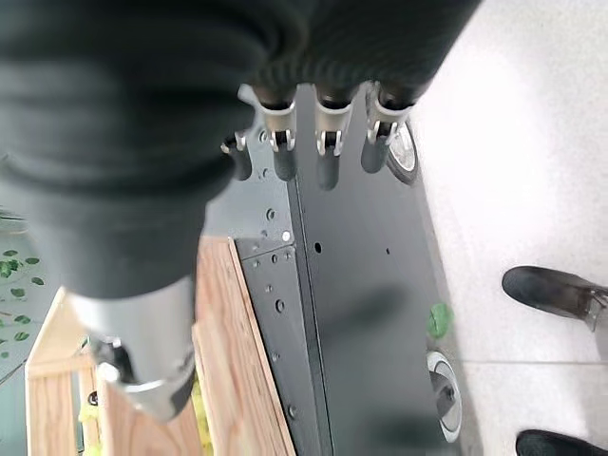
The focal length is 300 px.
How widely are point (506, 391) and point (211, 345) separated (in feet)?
1.78

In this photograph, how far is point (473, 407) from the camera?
0.56 meters

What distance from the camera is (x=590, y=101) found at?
0.47 meters

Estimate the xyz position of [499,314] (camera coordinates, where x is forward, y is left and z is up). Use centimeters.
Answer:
(53.9, -37.2, -12.8)

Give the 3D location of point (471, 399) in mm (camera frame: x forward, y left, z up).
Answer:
(560, -336, -289)

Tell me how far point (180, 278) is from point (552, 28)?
74.9 cm

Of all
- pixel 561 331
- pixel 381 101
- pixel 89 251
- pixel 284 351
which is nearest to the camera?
pixel 89 251

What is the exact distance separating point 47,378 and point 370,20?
1.906 ft

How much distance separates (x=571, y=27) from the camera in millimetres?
487

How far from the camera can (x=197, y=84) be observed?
0.05 metres

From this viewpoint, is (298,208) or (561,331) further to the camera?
(561,331)

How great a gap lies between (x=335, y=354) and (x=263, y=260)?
4.56 inches

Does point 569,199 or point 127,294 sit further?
point 569,199

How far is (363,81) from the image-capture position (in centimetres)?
8.2

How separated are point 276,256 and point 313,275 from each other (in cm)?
4.0

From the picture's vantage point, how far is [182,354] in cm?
8.3

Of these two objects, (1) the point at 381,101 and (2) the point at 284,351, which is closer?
(1) the point at 381,101

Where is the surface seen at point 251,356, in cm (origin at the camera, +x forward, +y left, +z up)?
(28.8, 3.7, -10.9)

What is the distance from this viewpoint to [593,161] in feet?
1.52

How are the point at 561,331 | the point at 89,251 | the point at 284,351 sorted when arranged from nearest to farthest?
the point at 89,251 < the point at 284,351 < the point at 561,331

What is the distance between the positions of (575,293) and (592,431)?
0.718 ft

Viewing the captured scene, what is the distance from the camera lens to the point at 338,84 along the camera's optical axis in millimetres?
82

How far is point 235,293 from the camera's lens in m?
0.31
